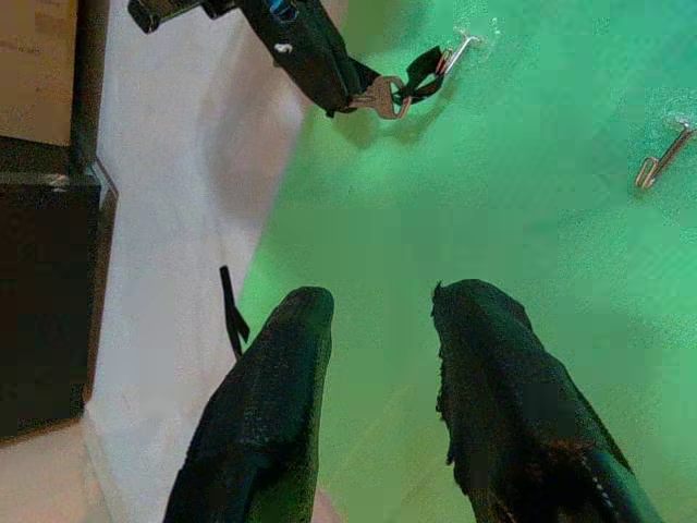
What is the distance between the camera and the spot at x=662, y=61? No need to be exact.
Roughly 0.16 meters from the viewpoint.
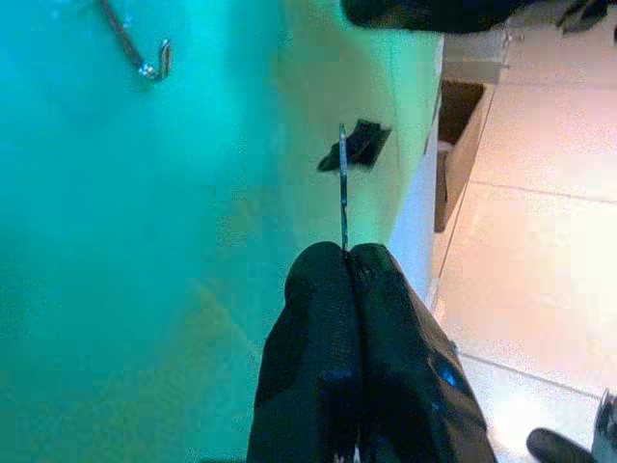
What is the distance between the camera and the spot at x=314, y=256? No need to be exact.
Roughly 0.09 meters from the viewpoint.
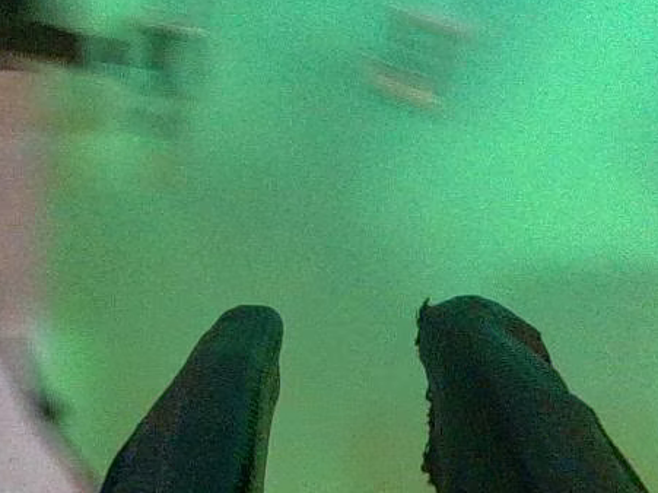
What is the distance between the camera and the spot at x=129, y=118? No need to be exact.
Roughly 0.25 meters from the viewpoint.
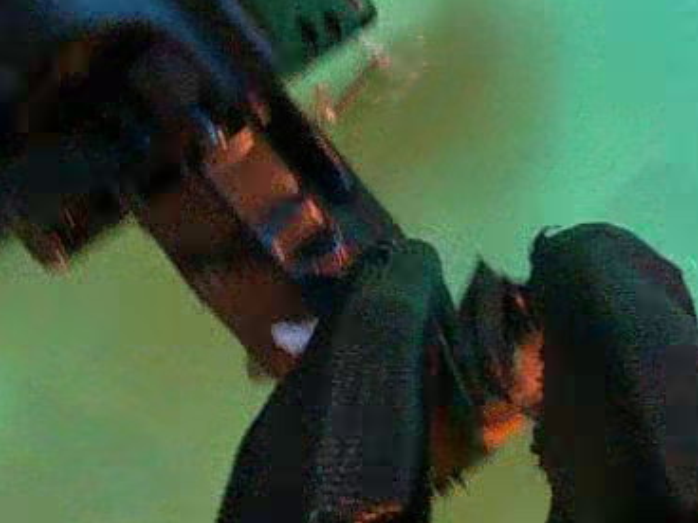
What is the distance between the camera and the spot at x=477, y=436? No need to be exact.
Roughly 0.10 meters from the viewpoint.
